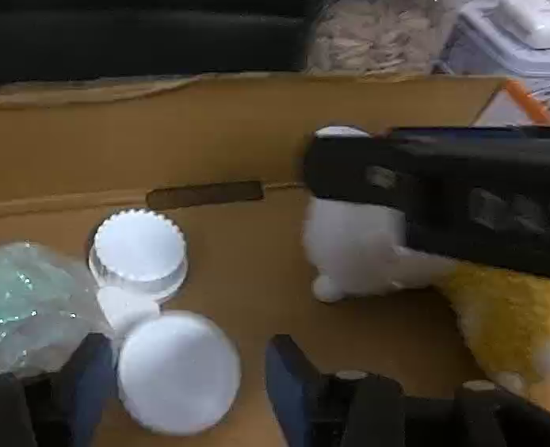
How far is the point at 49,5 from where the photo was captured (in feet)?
0.82

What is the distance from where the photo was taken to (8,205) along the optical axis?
238 mm

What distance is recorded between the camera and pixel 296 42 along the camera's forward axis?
1.029 feet

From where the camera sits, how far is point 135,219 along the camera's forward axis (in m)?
0.24

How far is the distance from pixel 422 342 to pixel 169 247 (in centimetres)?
11.9

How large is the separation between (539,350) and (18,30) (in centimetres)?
27.4

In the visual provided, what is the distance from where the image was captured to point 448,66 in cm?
39.5

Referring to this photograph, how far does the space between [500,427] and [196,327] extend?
0.458ft

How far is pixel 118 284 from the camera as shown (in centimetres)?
22.2

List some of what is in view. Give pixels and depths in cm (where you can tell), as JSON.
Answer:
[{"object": "large white cap", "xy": [180, 383], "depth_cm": 19.6}, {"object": "clear plastic bag", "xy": [8, 311]}, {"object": "orange-edged cardboard box", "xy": [47, 129], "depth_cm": 22.0}, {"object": "ridged white lid", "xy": [140, 254], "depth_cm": 23.0}]

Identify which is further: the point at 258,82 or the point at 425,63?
the point at 425,63

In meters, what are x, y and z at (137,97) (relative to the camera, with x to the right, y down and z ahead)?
(-0.054, -0.050, 0.226)

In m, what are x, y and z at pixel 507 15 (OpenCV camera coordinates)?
(0.161, -0.137, 0.359)

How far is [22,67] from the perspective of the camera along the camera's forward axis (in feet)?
0.88

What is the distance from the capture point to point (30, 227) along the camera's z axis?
0.24 meters

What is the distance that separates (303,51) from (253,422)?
21.1 cm

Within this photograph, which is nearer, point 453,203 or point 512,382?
point 453,203

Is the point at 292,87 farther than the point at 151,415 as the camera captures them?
Yes
